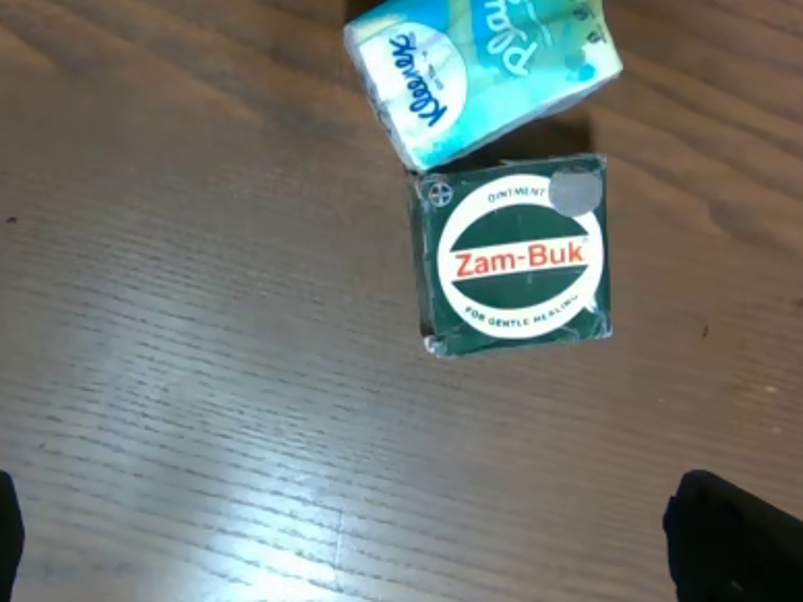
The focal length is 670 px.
Distance from the jaw tips to the green Zam-Buk box at (520, 257) along the approach axis? Use a full sentence.
The green Zam-Buk box at (520, 257) lies ahead of the gripper tips, along the gripper axis, by 13.3 cm.
From the wrist camera's point of view, how high or low is the teal tissue pack at (485, 42) relative to the gripper's aim? Use a full sentence.
In the wrist view, the vertical jog that puts the tool tip in line with the teal tissue pack at (485, 42) is 4.6 cm up.
Please estimate how far the teal tissue pack at (485, 42) lies ahead of the gripper tips along its pointing axis. Use a full sentence.
Measured along the approach axis, the fingertips are short of the teal tissue pack at (485, 42) by 14.1 cm.
If I wanted my jaws lined up with the green Zam-Buk box at (520, 257), how far would I slide sideways? Use a full sentence.
The left/right displacement of the green Zam-Buk box at (520, 257) relative to the tool tip is 6.1 cm right.
Should you shift left or right to be lined up with the teal tissue pack at (485, 42)? Use a full sentence.
The teal tissue pack at (485, 42) lies to the gripper's right.
